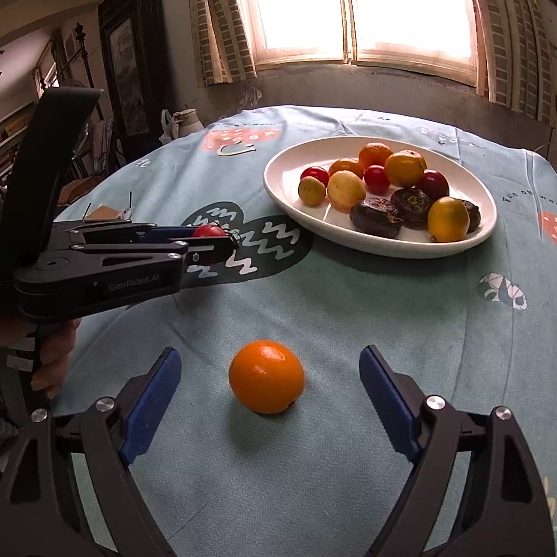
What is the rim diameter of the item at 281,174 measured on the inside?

around 24.8 centimetres

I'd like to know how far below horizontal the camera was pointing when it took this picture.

around 44°

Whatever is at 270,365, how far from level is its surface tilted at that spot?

around 18°

